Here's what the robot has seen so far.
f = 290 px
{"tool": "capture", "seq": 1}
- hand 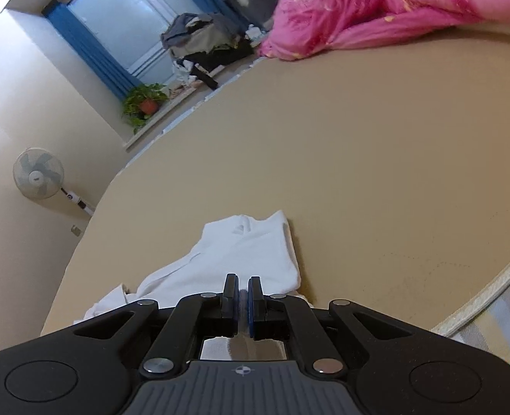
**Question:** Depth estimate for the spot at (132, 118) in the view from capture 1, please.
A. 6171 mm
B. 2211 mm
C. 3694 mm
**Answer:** B

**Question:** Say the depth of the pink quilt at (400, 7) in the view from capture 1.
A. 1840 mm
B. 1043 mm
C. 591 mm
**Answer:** C

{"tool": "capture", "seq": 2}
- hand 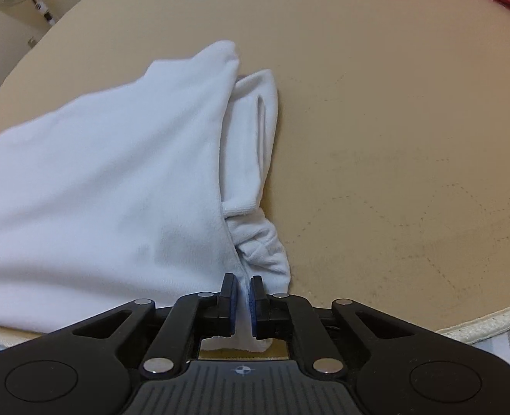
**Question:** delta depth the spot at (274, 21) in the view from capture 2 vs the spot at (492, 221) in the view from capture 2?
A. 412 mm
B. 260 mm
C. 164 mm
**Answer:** C

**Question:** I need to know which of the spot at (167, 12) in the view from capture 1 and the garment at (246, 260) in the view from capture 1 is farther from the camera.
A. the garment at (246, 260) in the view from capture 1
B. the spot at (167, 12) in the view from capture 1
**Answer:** B

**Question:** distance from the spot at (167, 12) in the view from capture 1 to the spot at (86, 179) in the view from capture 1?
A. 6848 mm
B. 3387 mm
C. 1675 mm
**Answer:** C

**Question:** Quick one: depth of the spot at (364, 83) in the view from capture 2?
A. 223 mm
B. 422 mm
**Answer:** A

